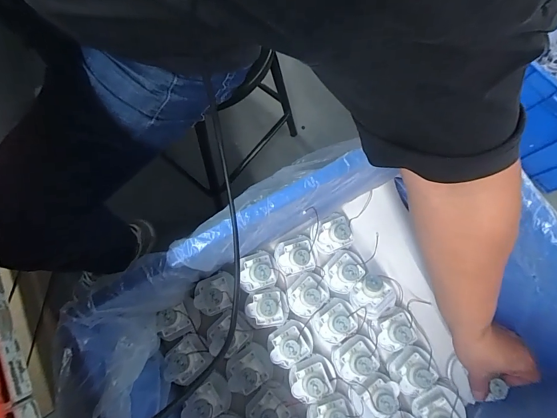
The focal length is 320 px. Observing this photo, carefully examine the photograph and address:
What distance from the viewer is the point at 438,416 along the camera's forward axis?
1.454 feet

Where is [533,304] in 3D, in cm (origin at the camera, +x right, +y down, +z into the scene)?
(34.1, 12.8, 43.7)

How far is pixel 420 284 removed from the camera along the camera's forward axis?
553 millimetres

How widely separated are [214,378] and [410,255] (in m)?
0.38

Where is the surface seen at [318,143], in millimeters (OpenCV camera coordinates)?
(127, -212, 1031)

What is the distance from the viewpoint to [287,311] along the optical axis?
1.656 ft

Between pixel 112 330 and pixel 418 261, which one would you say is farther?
pixel 418 261

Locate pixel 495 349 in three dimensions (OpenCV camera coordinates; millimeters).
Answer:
(266, 172, 399)

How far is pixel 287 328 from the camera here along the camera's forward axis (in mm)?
501

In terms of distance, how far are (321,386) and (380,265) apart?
8.75 inches

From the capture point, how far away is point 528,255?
40.4 cm

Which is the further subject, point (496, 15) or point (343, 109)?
point (343, 109)

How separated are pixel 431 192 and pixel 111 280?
33.4cm

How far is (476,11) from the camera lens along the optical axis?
145 mm

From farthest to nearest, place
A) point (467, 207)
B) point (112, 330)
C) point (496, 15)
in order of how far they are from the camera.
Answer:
1. point (112, 330)
2. point (467, 207)
3. point (496, 15)

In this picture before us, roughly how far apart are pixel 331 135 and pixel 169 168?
520 millimetres

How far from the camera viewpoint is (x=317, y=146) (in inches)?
40.50

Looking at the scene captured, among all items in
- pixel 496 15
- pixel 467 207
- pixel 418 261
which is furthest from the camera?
pixel 418 261

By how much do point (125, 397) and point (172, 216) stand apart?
2.042ft

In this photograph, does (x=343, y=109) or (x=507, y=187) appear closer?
(x=507, y=187)

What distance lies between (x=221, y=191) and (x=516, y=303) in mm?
624

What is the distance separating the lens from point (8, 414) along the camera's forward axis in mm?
149

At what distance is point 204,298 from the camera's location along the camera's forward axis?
47.4cm
